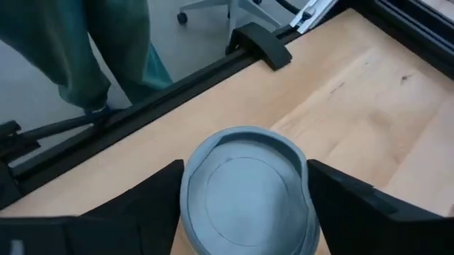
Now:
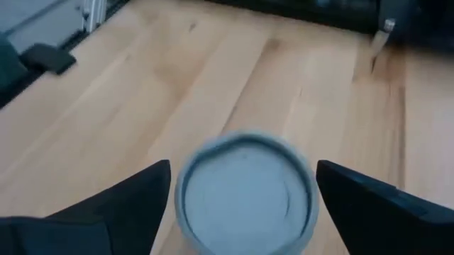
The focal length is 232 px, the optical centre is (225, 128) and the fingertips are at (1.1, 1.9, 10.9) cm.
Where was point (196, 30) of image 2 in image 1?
[408, 85]
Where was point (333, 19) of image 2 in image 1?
out of view
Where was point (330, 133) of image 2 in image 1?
out of view
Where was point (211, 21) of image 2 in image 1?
[424, 82]
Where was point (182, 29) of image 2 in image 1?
[394, 77]
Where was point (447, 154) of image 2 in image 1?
out of view
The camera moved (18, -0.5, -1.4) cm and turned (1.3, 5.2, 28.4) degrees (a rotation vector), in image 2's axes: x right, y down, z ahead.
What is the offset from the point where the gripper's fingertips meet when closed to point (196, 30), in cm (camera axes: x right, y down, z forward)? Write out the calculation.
Match in image 1: (408, 85)
Lens distortion: small
Corrected for the turn = (408, 85) rotated by (-1.3, -5.2, -28.4) degrees = (338, 21)
Shift in x = 338 − 196 = 142 px
Pixels from centre = 338 − 225 = 113 px
Depth = (focal length × move right − pixels from centre × move ahead) / shift = (232 × 18 − 113 × (-1.4)) / 142 = (4176 − (-158.2)) / 142 = 4334.2 / 142 = 30.5 cm
Right of the camera = (x − centre x) × depth / focal length = (196 − 225) × 30.5 / 232 = -3.8 cm
Down from the camera = (y − centre y) × depth / focal length = (30 − 128) × 30.5 / 232 = -12.9 cm
From the fingertips = (right, down, depth) − fingertips = (-3.8, -12.9, 30.5) − (1.1, 1.9, 10.9) = (-4.9, -14.8, 19.6) cm
Would the fingertips close on that exact spot? no
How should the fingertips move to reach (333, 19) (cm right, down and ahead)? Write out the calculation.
Match in image 1: out of view, so can't triangulate
Depth ≈ 28.4 cm
Right of the camera ≈ 13.4 cm
Down from the camera ≈ -13.5 cm
From the fingertips = (right, down, depth) − fingertips = (13.4, -13.5, 28.4) − (1.1, 1.9, 10.9) = (12.3, -15.4, 17.5) cm
Would the fingertips close on that exact spot? no
